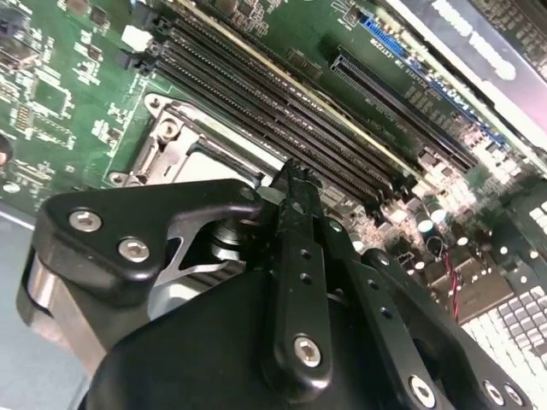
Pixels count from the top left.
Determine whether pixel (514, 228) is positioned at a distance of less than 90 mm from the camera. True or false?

false

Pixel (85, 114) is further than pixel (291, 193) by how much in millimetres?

42

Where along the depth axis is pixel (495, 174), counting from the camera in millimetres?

179

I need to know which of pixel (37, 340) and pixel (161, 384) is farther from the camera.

pixel (37, 340)

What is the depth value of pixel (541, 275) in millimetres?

174

